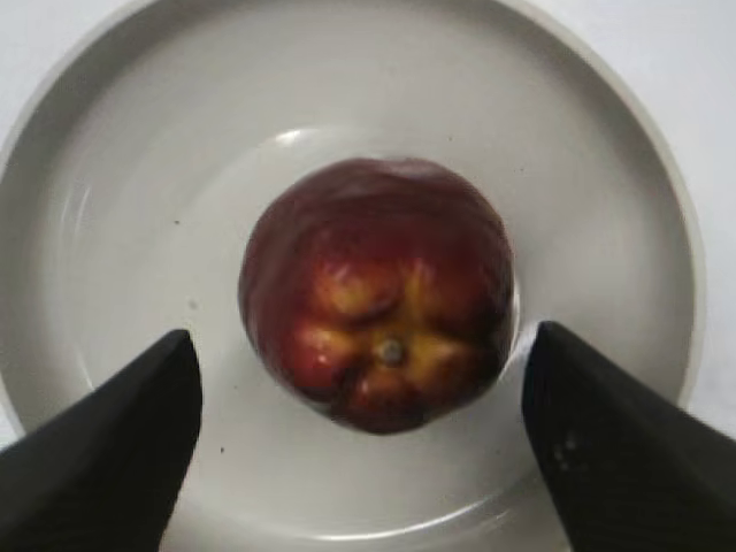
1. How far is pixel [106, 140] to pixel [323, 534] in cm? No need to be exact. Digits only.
14
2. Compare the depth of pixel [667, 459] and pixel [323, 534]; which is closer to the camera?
pixel [667, 459]
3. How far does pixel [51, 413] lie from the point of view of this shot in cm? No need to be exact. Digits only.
18
